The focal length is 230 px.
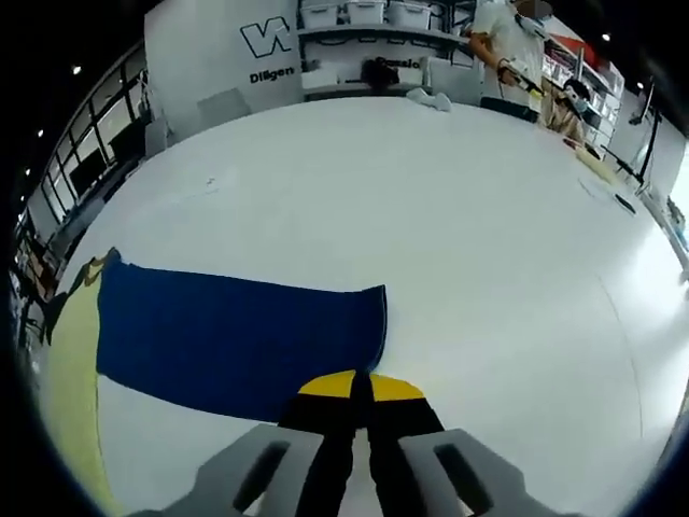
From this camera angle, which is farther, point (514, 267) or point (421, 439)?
point (514, 267)

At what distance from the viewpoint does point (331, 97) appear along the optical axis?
151.3 centimetres

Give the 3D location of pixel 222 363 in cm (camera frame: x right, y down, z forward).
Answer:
(-8.5, 5.9, 11.6)

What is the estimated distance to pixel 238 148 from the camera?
0.38m

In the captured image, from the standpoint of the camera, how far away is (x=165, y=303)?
0.14 m

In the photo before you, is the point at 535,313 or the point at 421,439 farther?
the point at 535,313

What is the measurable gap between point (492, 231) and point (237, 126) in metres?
0.74

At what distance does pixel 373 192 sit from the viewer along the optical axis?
0.23 meters

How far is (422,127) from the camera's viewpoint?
1.261 ft

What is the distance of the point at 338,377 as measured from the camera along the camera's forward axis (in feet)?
0.32

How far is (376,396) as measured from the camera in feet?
0.27

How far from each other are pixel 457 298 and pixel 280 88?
8.320ft

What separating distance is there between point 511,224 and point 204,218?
34.8 centimetres

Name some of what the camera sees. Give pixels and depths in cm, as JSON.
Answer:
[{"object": "blue sleeve", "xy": [231, 334], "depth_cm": 13.0}]

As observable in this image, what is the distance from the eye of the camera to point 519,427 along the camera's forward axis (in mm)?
86

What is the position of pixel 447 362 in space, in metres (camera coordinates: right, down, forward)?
(0.054, 0.055, 0.120)

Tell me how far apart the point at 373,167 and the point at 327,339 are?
0.22 meters

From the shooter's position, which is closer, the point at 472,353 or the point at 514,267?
the point at 472,353
